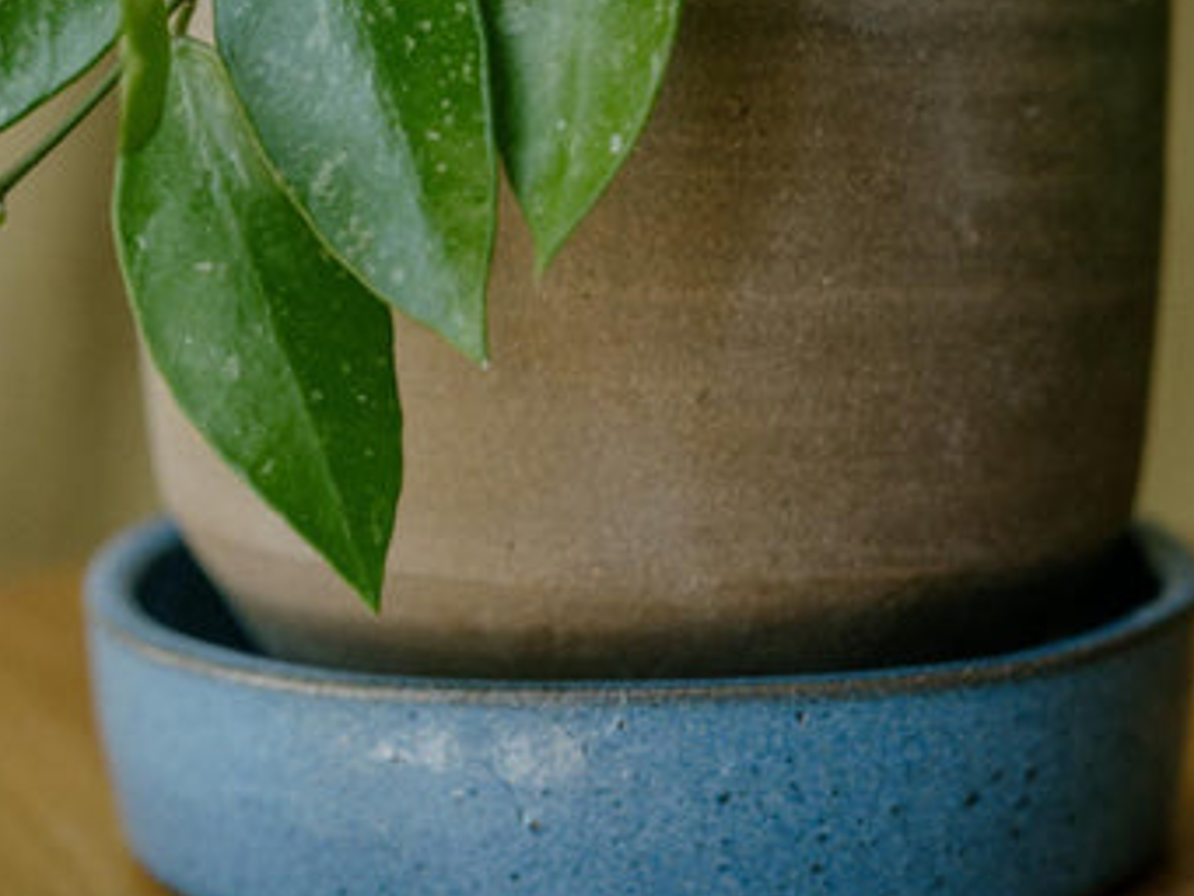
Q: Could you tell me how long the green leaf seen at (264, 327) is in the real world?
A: Around 6.9 cm
